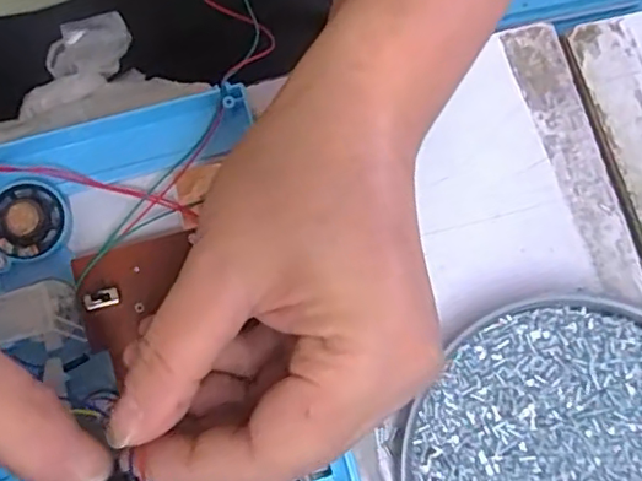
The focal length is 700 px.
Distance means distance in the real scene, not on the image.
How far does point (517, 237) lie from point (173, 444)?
0.19 metres

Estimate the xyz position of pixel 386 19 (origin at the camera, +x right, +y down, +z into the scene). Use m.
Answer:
(0.018, -0.066, 0.209)

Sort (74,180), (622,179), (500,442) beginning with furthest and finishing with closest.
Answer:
(622,179) → (500,442) → (74,180)

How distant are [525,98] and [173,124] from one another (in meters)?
0.17

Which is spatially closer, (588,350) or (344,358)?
(344,358)

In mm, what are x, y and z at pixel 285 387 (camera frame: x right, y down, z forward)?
(-10, 37, 176)

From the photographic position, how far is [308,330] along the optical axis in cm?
17.7

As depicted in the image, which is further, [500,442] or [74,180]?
[500,442]

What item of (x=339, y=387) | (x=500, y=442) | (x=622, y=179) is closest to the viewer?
(x=339, y=387)

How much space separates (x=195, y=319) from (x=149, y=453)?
0.127ft

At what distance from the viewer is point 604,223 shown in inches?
12.83

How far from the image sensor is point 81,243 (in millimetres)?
259

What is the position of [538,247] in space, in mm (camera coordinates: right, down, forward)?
(93, 3, 321)

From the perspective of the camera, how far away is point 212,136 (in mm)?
264

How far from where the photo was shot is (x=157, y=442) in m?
0.18

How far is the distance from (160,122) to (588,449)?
0.693ft

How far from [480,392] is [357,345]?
0.14 meters

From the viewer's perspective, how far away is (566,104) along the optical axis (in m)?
0.34

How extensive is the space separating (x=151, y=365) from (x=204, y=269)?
0.095 ft

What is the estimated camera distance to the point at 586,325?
0.29m

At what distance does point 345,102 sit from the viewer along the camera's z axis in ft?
0.65

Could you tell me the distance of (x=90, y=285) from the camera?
243mm

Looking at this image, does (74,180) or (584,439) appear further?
(584,439)
